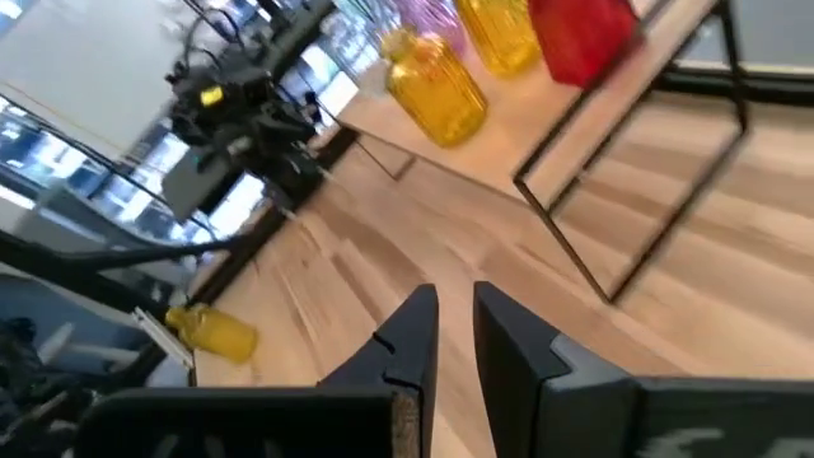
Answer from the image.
To bring the camera into contact with one of the ribbed purple vase located at (436, 23) or the red vase located at (583, 27), which needs less travel? the red vase
With one ping from a sonar on the camera, would it pick up the echo off the red vase located at (583, 27) after the one off the ribbed purple vase located at (436, 23)? no
Should an alarm that triggers when the red vase located at (583, 27) is right of the gripper in the camera view stay silent? no
Going by the picture, should the red vase located at (583, 27) be shifted left or right to make it less off-centre? left
